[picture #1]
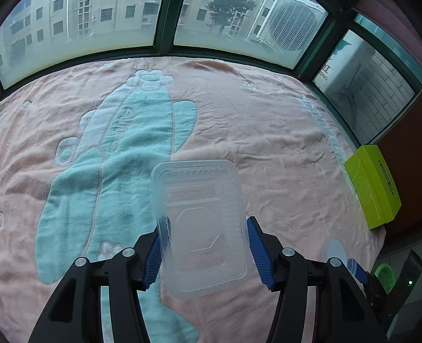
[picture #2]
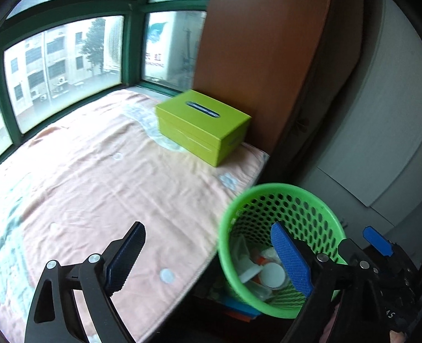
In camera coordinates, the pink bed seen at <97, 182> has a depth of 31 centimetres.
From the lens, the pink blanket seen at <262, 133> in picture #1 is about 31 centimetres away.
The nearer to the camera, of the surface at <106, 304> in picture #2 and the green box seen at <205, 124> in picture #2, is the surface at <106, 304> in picture #2.
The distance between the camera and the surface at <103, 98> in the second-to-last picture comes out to 25 centimetres.
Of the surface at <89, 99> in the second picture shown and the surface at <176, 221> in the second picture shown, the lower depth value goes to the surface at <176, 221> in the second picture shown.
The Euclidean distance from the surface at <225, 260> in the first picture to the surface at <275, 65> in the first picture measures 74 centimetres.
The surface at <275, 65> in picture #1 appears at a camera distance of 58 centimetres.
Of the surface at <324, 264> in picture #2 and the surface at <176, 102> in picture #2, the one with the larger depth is the surface at <176, 102> in picture #2.
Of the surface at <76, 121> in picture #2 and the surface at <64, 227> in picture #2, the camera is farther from the surface at <76, 121> in picture #2.
